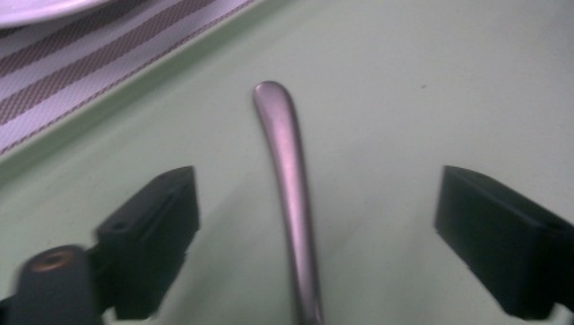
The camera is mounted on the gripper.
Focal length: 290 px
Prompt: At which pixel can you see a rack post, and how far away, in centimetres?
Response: rack post not found

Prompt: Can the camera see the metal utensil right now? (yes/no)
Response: yes

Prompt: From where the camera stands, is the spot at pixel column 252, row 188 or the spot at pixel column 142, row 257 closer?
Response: spot at pixel column 142, row 257

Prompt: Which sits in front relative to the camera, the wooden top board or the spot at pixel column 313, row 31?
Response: no wooden top board visible

